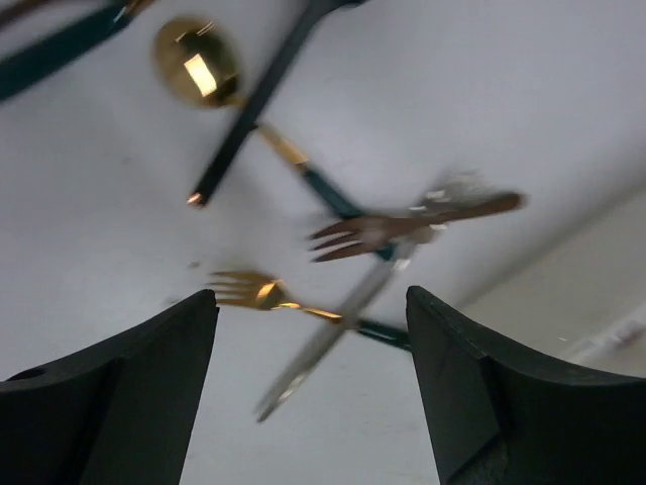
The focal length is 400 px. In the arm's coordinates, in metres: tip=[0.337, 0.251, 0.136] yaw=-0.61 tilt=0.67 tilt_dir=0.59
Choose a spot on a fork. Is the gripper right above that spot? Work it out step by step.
Fork: pixel (254, 290)
Where the gripper would land: (270, 237)
Gap right in the image ≈ -0.011 m
Gap up in the image ≈ -0.033 m
Image right, in the arm's axes = (cos(yaw), sin(yaw)) = (cos(-0.61), sin(-0.61)) = (0.820, -0.573)
Image up, in the arm's axes = (-sin(yaw), cos(yaw)) = (0.573, 0.820)
Move = gap right × image right + gap up × image up = -0.011 × (0.820, -0.573) + (-0.033) × (0.573, 0.820) = (-0.028, -0.021) m
Target = tip + move = (0.337, 0.251) + (-0.028, -0.021) = (0.309, 0.230) m
Distance to move = √((-0.028)² + (-0.021)²) = 0.035 m
Lined up (within 0.02 m)? 0.035 ≥ 0.02, so no
